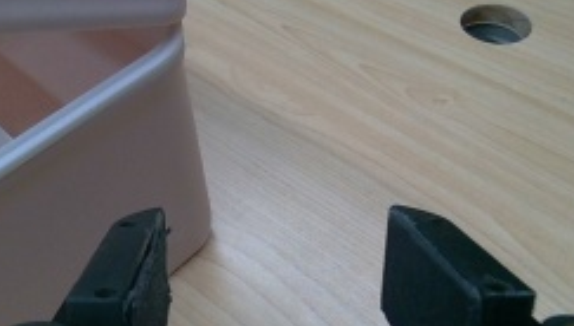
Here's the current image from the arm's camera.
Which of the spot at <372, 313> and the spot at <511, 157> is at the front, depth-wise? the spot at <372, 313>
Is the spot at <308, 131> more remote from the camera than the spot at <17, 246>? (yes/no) yes
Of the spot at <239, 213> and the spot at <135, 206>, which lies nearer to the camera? the spot at <135, 206>
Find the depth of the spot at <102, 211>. 0.199 m
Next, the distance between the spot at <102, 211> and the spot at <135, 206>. 0.018 m
